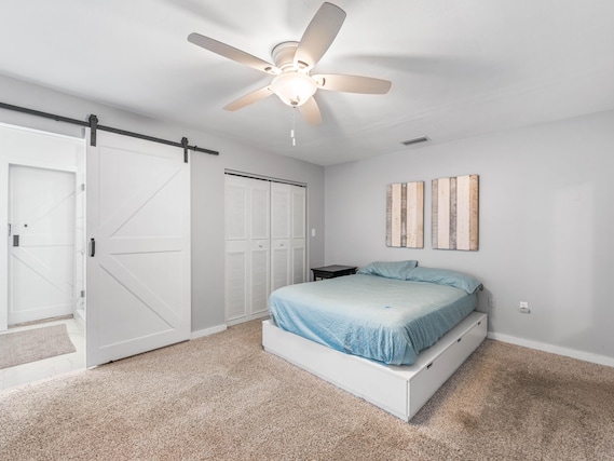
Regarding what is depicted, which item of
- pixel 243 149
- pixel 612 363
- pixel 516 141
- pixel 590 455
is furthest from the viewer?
pixel 243 149

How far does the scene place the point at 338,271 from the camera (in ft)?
14.2

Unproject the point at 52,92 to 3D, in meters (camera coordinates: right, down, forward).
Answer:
(-2.14, -1.17, 2.61)

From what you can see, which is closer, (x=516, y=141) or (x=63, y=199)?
(x=516, y=141)

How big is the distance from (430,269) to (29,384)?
4.03m

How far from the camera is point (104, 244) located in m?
2.90

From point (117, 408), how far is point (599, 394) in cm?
358

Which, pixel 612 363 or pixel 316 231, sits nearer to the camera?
pixel 612 363

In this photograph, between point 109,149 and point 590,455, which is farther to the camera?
point 109,149

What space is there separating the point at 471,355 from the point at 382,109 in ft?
8.46

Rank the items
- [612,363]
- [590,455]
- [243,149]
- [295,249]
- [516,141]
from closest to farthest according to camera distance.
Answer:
[590,455]
[612,363]
[516,141]
[243,149]
[295,249]

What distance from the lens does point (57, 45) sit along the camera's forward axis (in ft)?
6.53

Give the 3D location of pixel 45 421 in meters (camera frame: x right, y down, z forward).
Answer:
(-1.71, 1.26, 2.04)

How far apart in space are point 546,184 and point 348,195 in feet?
8.57

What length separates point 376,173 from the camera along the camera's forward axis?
4.50 metres

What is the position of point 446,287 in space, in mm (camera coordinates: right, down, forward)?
(1516, 621, 3169)

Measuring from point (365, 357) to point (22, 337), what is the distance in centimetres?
407

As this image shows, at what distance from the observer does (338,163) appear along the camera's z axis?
4993 millimetres

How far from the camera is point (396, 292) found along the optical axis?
3.01 metres

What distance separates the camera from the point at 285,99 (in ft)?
6.45

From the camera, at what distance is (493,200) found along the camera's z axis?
338 centimetres

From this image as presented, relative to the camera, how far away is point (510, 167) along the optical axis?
3.25 meters

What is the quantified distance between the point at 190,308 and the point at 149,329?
45 centimetres
